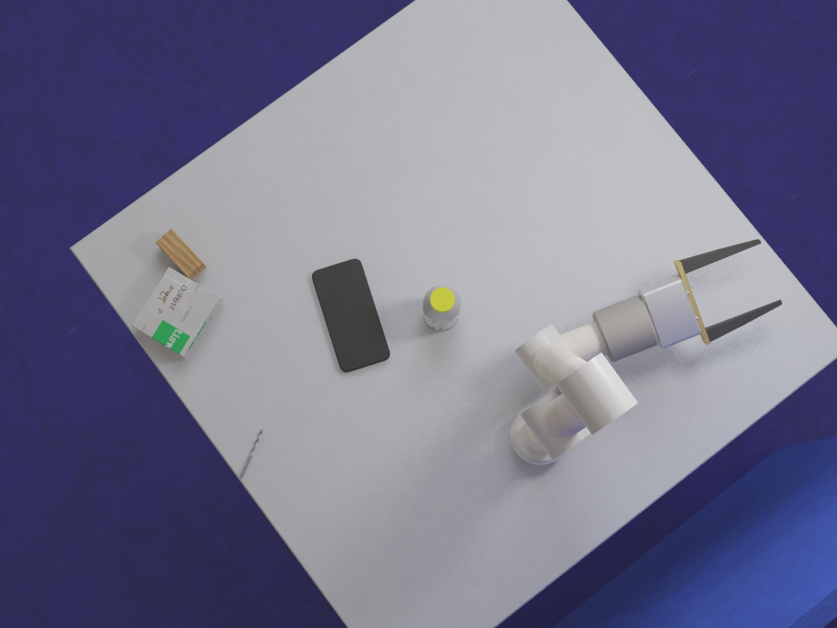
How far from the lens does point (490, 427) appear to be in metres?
1.643

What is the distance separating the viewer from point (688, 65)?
95.23 inches

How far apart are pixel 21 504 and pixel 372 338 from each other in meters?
0.952

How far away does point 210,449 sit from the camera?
7.525 feet

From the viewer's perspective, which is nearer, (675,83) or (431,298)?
(431,298)

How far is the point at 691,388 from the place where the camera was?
165.2 cm

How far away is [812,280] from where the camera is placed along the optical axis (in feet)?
7.709

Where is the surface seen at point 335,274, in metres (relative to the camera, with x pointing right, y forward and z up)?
(-0.109, 1.668, 0.052)

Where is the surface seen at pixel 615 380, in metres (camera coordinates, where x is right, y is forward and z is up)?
(0.200, 1.293, -0.068)

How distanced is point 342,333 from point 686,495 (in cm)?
90.7

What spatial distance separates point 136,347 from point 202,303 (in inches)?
28.62

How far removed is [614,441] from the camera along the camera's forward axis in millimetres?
1640

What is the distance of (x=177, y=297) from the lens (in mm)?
1642

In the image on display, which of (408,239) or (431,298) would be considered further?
(408,239)

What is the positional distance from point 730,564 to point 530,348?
0.398 m

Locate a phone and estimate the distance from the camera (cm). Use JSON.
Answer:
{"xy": [351, 315], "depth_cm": 165.9}

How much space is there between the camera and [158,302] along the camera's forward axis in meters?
1.641

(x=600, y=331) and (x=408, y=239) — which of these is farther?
(x=408, y=239)
